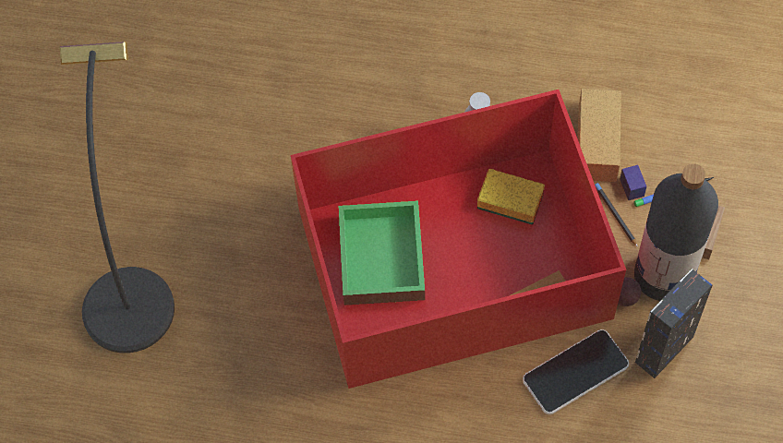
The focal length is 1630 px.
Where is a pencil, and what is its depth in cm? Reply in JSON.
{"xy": [615, 213], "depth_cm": 244.5}
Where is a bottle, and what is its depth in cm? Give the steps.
Location: (675, 231)
Edge pixels: (647, 222), (706, 242)
Span in the image = √((706 - 647)² + (242 - 222)²) = 62 px
Actual span ≈ 8.5 cm
Depth = focal length × actual span / span in the image = 1630 × 8.5 / 62 = 223.5 cm
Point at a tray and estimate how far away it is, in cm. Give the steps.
Location: (381, 253)
Edge pixels: (341, 255), (421, 250)
Span in the image = √((421 - 341)² + (255 - 250)²) = 80 px
Actual span ≈ 12.3 cm
Depth = focal length × actual span / span in the image = 1630 × 12.3 / 80 = 250.6 cm
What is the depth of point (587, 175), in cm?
229.1
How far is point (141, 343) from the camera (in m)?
2.356
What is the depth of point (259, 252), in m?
2.437
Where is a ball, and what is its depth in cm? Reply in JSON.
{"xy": [630, 293], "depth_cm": 235.0}
